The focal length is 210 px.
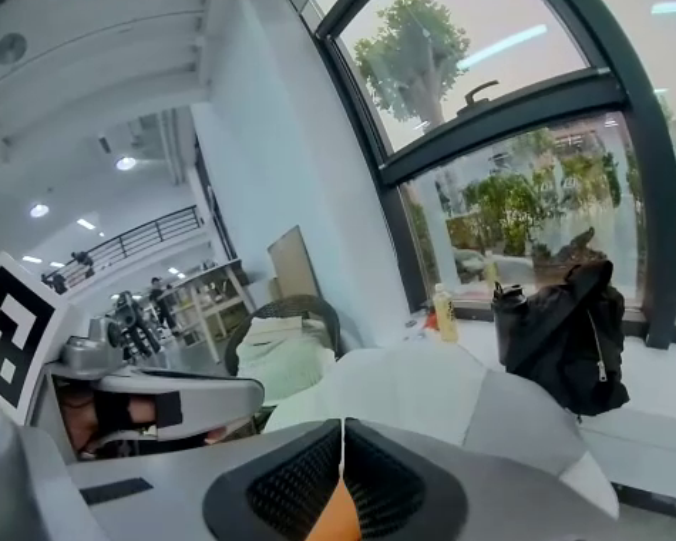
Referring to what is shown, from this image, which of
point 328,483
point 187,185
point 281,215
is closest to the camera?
point 328,483

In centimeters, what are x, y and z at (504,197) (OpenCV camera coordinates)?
(56.5, -27.6, 62.8)

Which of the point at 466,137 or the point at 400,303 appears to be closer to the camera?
the point at 466,137

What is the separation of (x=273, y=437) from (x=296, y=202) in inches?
39.63

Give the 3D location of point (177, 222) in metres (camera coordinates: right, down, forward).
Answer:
(-4.440, -1.482, 5.272)

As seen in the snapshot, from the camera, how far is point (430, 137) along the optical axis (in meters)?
0.663

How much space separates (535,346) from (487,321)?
15.90 inches

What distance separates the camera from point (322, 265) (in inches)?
39.16

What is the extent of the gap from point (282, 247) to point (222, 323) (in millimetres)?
1693

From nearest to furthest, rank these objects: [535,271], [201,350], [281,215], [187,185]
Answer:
1. [535,271]
2. [281,215]
3. [201,350]
4. [187,185]

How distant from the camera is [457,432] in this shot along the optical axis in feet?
1.157

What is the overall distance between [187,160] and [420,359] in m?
6.529

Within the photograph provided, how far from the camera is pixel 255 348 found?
0.789 metres

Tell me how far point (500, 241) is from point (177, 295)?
3459 mm

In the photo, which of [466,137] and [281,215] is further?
[281,215]

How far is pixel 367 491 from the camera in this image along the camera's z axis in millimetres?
64

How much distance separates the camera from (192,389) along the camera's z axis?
0.297ft

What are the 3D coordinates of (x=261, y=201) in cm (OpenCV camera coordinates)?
(-49.6, -45.9, 136.5)

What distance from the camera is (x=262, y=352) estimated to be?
761 millimetres

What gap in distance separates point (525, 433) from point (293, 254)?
1.207m

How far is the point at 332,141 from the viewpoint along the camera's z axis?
0.828m

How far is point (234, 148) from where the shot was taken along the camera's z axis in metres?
1.466

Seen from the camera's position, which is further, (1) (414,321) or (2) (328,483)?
(1) (414,321)
